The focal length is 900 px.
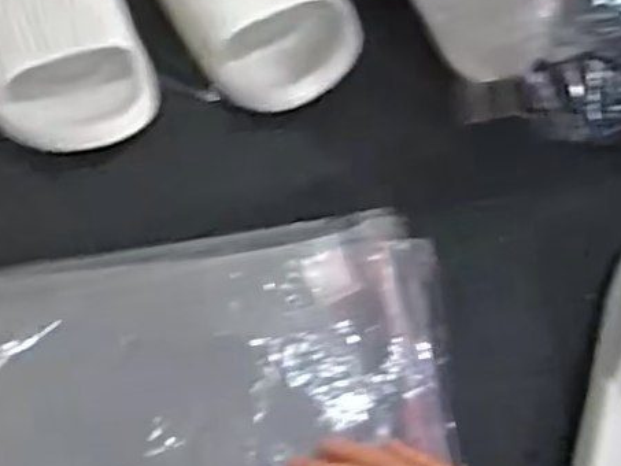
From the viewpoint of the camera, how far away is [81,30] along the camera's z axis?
0.635 m

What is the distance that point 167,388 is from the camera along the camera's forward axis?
50.4cm

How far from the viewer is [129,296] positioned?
51.4 centimetres

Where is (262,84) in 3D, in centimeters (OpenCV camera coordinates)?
(-3.2, -9.6, 61.7)

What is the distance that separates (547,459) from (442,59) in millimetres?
273

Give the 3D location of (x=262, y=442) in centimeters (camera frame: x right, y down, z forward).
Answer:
(-2.8, 12.0, 50.5)

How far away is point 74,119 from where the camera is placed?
0.624 metres

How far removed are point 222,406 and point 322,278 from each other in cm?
9.6

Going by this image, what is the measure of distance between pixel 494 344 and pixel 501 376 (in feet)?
0.067

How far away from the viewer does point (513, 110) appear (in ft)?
1.975

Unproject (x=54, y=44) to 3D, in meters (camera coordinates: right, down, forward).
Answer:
(-0.173, -0.125, 0.634)

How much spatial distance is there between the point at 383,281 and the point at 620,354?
142 millimetres

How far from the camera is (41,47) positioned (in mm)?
635

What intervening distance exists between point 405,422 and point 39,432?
0.206m

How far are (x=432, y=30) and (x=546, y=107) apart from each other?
9.2 cm

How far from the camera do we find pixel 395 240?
542 mm

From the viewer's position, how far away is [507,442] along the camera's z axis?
51.2cm

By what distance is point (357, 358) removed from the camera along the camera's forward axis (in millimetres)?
517
